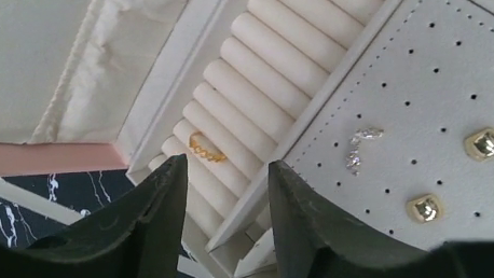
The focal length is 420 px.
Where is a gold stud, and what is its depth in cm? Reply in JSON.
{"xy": [484, 144], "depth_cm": 14.9}
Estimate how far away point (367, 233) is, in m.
0.081
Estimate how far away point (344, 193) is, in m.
0.180
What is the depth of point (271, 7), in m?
0.203
